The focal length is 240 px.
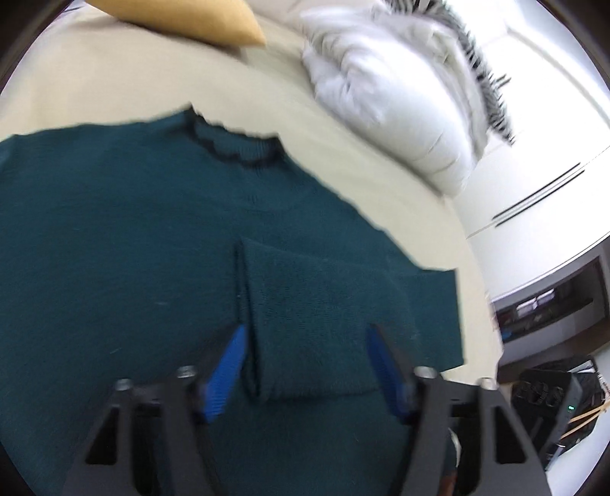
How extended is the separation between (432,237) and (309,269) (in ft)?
1.286

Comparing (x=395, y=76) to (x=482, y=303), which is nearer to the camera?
(x=395, y=76)

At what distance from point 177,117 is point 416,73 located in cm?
43.0

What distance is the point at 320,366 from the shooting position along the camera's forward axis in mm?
143

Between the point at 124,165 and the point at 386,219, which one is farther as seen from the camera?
the point at 386,219

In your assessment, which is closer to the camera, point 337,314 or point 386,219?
point 337,314

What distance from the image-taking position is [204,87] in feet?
0.618

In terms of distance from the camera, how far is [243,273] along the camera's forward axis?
0.141 metres

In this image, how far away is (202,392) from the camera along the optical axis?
2.47 inches

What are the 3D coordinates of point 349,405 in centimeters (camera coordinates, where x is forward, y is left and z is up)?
(14.7, -3.2, -10.6)

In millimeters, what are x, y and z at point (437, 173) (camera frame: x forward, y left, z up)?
(547, -369, 245)

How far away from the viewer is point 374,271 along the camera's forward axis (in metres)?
0.218

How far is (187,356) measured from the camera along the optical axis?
0.098m

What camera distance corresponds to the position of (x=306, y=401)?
0.430 ft

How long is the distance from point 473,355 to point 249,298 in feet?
1.818

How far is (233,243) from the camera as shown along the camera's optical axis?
0.465 ft

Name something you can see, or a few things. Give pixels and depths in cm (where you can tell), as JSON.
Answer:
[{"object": "beige bed", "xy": [114, 88]}, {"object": "dark teal knit sweater", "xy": [114, 248], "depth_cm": 9.0}]

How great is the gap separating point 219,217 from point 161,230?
4.1cm
